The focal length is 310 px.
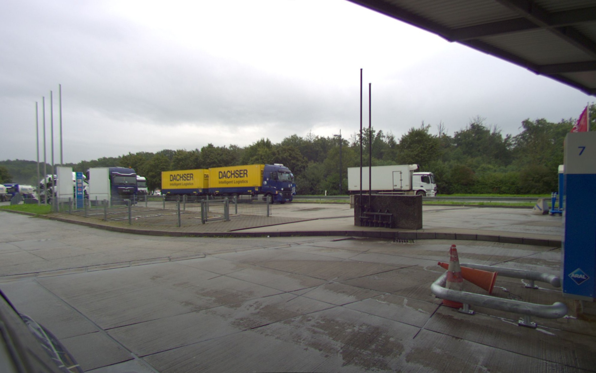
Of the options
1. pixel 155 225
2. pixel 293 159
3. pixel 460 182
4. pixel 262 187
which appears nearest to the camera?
pixel 155 225

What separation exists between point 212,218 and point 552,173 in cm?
3899

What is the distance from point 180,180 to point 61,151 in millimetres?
14237

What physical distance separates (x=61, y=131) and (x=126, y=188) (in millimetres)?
6980

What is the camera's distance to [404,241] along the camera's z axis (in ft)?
29.2

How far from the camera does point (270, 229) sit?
10408 millimetres

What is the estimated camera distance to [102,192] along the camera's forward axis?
22.9 metres

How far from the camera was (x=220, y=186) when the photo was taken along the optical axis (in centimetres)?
3481

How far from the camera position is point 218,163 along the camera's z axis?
197 feet

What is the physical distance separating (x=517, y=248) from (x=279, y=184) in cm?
2414

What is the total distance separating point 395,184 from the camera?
36.1 metres

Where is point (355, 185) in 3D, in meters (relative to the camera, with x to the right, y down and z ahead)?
(7.75, 0.02, 38.72)

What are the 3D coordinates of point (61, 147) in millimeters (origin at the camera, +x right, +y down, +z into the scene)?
(-18858, -2996, 25215)

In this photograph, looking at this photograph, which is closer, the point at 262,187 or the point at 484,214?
the point at 484,214

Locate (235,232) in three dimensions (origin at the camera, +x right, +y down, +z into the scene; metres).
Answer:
(-1.83, 1.43, 9.79)

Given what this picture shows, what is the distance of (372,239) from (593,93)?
49.9 feet

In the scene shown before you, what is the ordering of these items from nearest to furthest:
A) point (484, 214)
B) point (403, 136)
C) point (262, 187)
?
point (484, 214), point (262, 187), point (403, 136)

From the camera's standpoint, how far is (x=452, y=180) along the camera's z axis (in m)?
41.8

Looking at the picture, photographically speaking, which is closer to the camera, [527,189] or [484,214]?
[484,214]

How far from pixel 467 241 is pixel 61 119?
29.8 metres

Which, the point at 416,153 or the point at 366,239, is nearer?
the point at 366,239

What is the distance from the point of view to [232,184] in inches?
1332

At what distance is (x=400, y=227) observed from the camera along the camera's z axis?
979 centimetres
